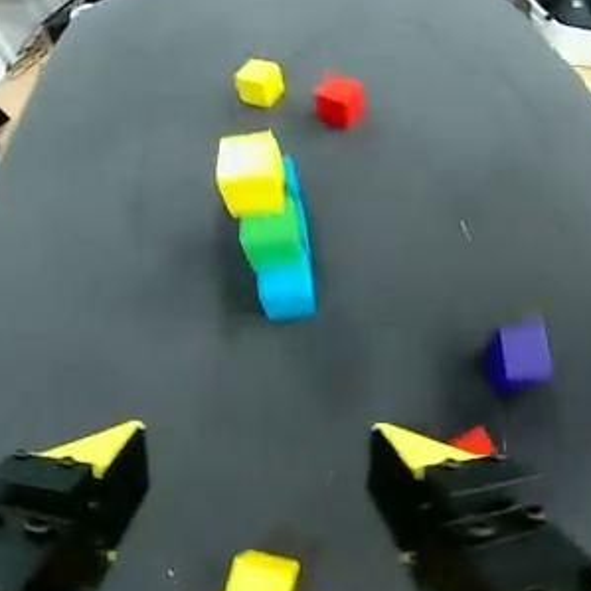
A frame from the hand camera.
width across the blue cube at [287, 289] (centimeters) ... 3
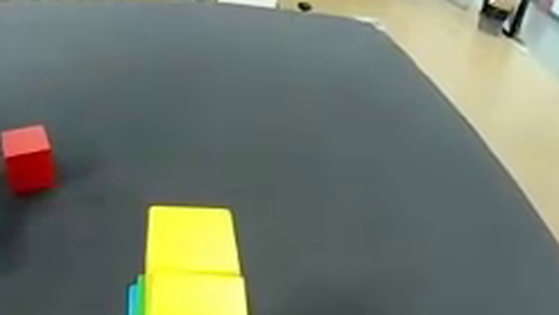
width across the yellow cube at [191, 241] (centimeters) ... 3
